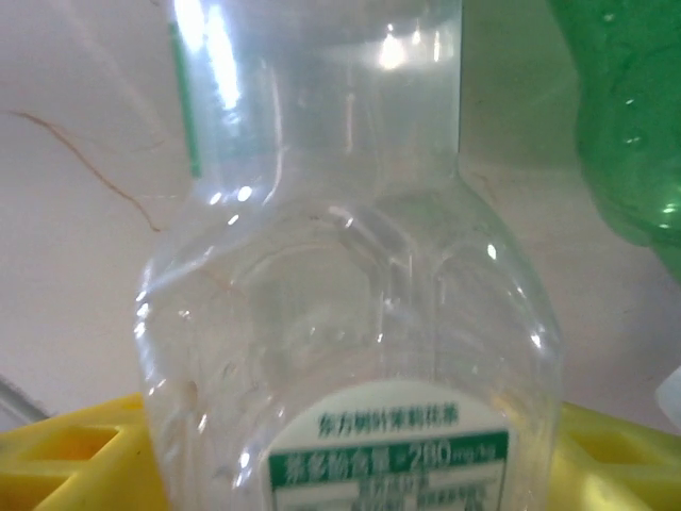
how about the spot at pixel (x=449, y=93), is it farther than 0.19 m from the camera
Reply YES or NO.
NO
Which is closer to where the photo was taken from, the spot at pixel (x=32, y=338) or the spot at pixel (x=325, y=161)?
the spot at pixel (x=325, y=161)
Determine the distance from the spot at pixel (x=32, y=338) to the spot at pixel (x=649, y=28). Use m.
That's roughly 0.164 m.
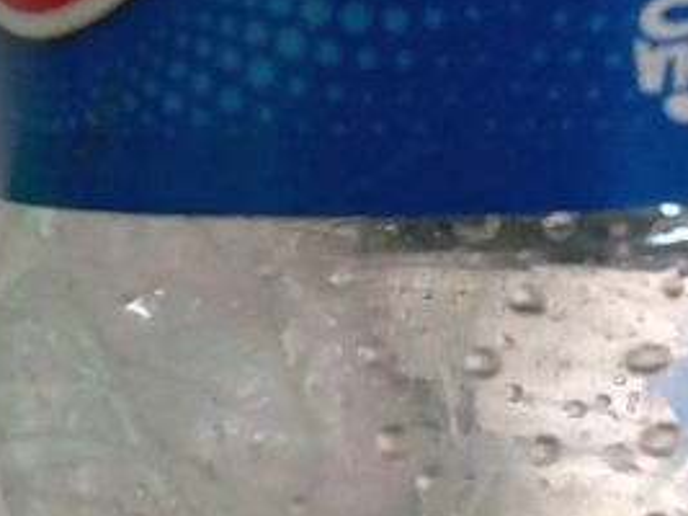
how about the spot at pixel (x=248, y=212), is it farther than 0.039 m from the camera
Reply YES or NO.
YES
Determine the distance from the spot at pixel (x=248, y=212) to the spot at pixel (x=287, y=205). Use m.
That's roughly 0.002 m.
